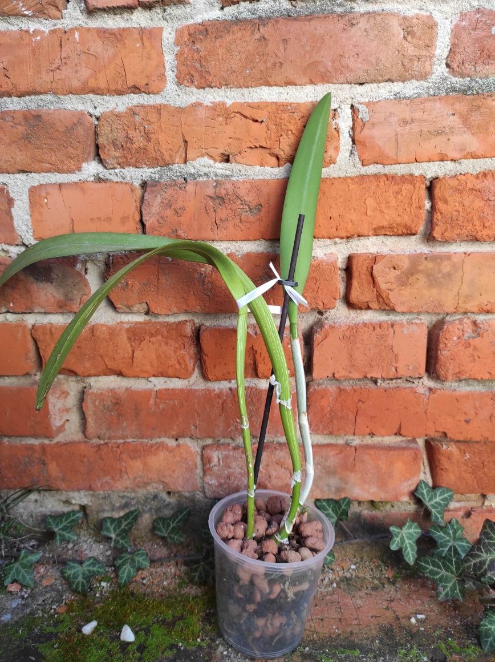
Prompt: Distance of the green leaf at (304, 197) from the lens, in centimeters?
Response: It's roughly 50.3 cm from the lens.

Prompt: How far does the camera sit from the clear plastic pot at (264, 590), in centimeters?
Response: I'd say 46.9 cm.

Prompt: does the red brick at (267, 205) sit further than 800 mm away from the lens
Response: no

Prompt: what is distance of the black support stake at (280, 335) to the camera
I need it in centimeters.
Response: 48.9 cm or so.

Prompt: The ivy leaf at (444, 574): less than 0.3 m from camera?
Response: no

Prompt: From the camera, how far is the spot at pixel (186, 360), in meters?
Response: The camera is 0.559 m from the spot at pixel (186, 360).

